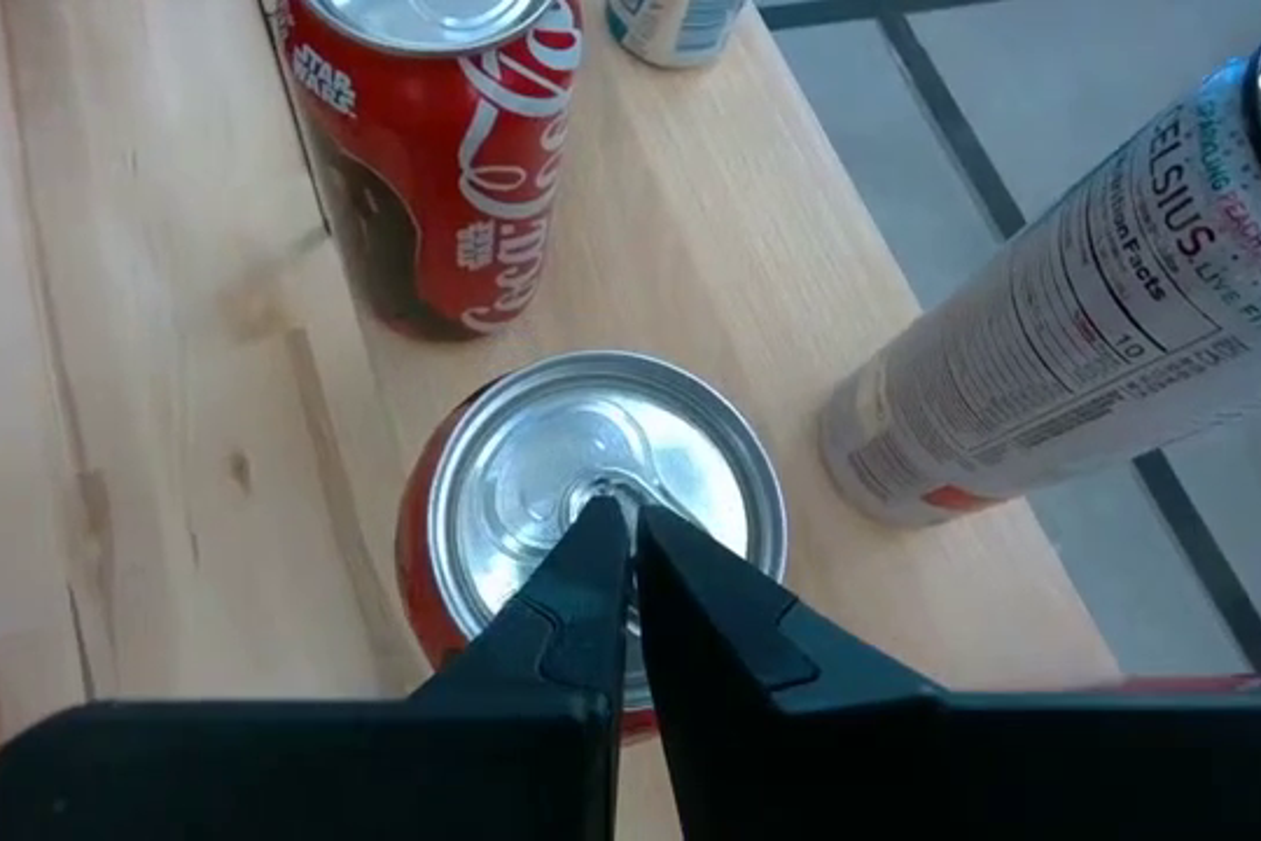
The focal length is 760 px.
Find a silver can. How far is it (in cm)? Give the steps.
Pixel: (1133, 328)
Endpoints: (1047, 212), (1222, 419)
Apparent span = √((1222 − 1047)² + (419 − 212)²) = 271 px
Actual span ≈ 5.0 cm
Distance from the camera = focal length × actual span ÷ apparent span = 760 × 5.0 ÷ 271 = 14.0 cm
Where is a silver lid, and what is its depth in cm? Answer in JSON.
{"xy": [601, 421], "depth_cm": 12.5}
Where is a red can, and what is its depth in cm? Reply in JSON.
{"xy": [428, 78], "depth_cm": 14.0}
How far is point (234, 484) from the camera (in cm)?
37.0
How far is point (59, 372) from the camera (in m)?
0.377
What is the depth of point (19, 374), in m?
0.374
